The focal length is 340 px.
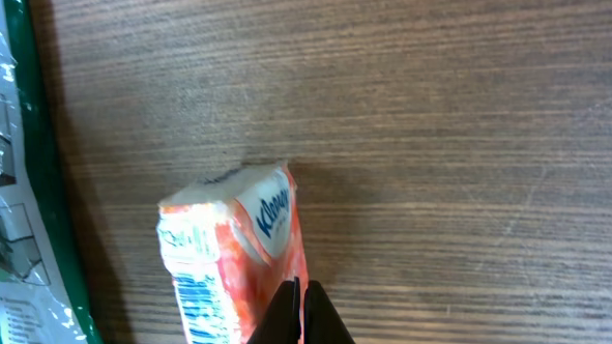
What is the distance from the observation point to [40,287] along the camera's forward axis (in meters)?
0.150

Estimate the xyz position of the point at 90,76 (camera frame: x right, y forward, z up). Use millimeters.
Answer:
(-94, 144, 42)

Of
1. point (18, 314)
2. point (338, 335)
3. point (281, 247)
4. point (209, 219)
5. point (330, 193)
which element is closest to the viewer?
point (338, 335)

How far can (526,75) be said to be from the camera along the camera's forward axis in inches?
4.33

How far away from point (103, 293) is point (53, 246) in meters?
0.038

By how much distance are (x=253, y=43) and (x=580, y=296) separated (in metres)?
0.152

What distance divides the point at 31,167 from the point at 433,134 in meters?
0.169

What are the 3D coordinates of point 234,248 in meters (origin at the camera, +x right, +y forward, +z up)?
(-0.018, 0.086, -0.020)

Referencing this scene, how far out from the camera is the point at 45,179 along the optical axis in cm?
15.0

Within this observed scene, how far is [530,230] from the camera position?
4.74 inches

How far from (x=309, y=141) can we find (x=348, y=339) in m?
0.080

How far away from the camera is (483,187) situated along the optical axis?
12.1 centimetres

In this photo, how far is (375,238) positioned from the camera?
0.438 ft

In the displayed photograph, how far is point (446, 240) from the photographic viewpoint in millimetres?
128

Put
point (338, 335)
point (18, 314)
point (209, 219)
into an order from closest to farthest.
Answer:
point (338, 335) < point (209, 219) < point (18, 314)

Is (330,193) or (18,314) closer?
(330,193)

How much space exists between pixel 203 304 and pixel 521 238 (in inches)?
4.37

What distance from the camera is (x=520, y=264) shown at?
0.124m

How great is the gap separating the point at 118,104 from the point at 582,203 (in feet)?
0.600

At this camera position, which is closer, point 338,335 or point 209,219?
point 338,335

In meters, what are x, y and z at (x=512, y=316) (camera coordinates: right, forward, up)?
(0.079, 0.129, -0.056)

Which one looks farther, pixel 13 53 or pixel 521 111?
pixel 13 53

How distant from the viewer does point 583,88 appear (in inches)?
4.23
